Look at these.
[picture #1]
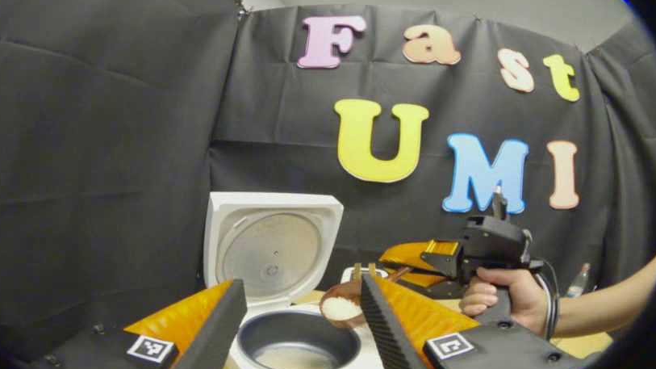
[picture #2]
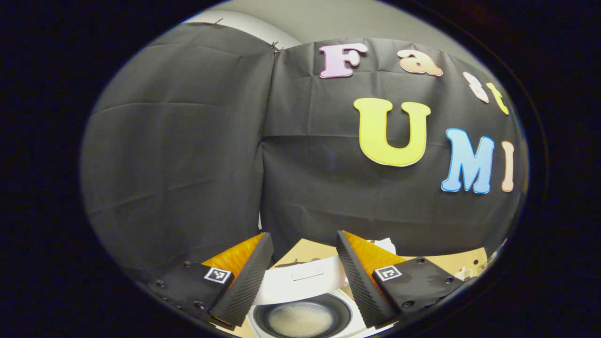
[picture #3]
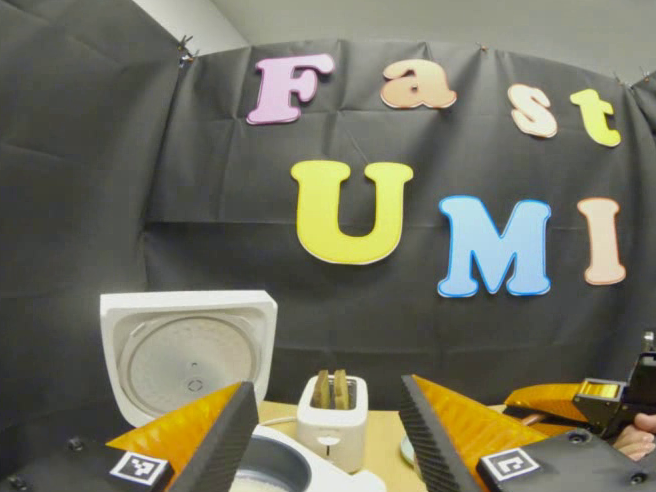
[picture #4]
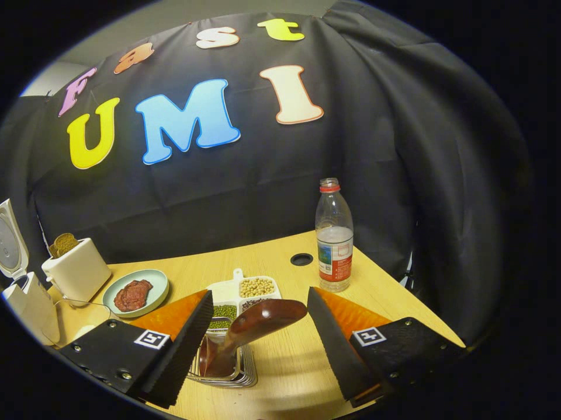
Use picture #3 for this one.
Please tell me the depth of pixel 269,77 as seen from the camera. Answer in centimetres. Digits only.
103
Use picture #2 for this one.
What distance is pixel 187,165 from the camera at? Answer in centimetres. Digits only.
50
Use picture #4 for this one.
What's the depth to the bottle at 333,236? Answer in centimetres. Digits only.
29
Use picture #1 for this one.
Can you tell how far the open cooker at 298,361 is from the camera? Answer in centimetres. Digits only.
42
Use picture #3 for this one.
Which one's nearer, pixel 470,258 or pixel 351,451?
pixel 351,451
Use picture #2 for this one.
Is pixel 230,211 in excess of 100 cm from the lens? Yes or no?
No.
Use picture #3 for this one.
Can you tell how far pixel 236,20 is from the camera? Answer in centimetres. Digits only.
214
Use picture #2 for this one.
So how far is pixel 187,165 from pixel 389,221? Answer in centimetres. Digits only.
95
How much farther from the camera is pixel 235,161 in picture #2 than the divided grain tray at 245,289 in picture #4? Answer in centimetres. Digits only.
36
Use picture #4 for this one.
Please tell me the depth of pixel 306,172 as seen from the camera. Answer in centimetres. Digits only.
61
